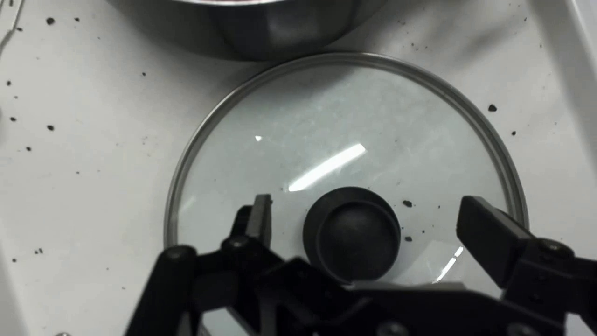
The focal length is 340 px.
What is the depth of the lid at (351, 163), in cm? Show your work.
Actual size ≈ 24.4 cm
Opposite edges: (192, 138), (521, 190)
Size in the image = √((521 - 192)² + (190 - 138)²) = 333 px
Distance = focal length × actual size / size in the image = 340 × 24.4 / 333 = 24.9 cm
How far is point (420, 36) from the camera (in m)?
0.256
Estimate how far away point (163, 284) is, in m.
0.094
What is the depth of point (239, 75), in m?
0.255
